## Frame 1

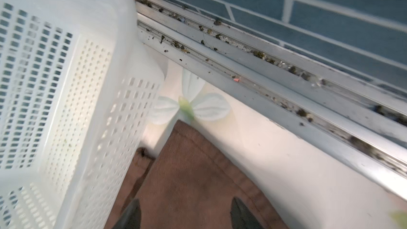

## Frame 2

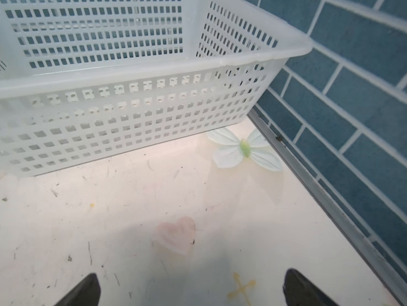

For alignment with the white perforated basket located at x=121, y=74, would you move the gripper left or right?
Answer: Left.
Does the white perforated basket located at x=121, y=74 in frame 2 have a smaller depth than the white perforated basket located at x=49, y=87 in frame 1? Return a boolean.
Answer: True
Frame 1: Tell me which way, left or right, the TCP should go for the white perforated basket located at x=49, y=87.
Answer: Left.
